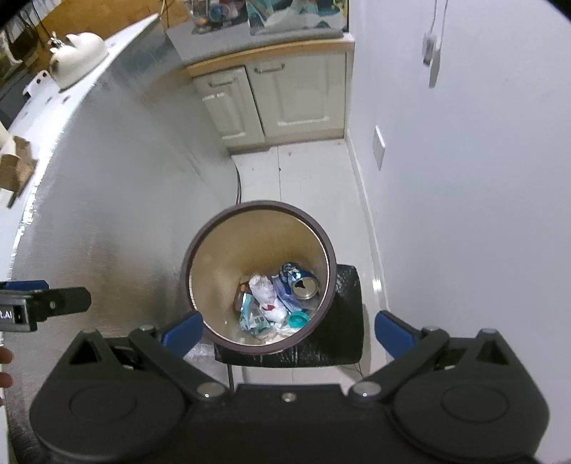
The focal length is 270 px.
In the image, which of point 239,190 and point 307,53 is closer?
point 307,53

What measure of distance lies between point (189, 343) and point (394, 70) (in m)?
0.586

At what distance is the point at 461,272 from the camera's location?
33.4 cm

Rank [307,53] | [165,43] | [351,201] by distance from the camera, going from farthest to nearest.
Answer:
[351,201], [307,53], [165,43]

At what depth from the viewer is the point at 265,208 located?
0.442 m

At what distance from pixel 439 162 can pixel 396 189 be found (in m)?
0.236

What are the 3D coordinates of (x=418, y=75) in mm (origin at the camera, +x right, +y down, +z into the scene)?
(217, -294, 345)

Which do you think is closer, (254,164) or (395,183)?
(395,183)

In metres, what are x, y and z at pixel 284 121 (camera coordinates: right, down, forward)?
(-0.024, -0.516, 0.999)

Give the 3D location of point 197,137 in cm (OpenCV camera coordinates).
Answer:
(-28.4, -33.3, 72.3)

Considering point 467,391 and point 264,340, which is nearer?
point 467,391

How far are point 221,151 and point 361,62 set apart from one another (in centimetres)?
58.3

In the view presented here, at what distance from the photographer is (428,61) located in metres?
0.289

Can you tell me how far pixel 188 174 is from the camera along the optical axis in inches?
25.90

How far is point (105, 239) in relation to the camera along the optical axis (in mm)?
356

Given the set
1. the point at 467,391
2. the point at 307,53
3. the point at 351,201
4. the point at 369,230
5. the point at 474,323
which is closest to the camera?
the point at 467,391

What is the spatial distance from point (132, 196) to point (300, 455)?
51.7 centimetres

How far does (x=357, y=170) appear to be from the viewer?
962mm

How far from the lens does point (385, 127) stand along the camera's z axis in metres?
0.585

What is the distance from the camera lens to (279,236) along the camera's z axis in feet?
1.653

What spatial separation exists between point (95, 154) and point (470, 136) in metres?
0.557

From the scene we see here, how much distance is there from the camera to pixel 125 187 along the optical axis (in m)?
0.412

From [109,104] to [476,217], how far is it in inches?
24.65
